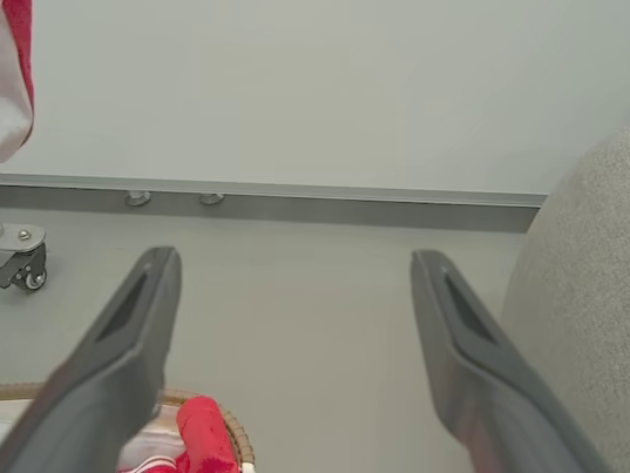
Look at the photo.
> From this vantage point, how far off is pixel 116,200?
approx. 864 mm
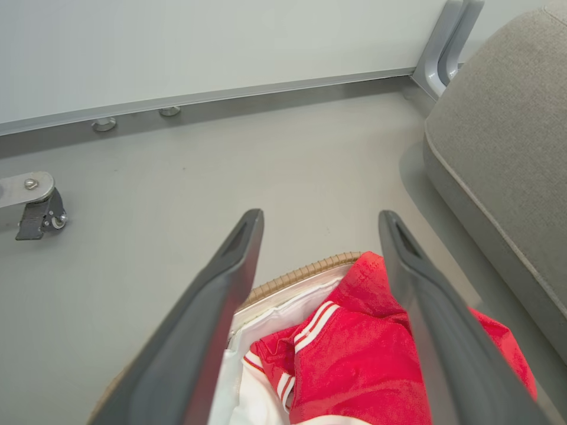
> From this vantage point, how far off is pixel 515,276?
approx. 361 mm
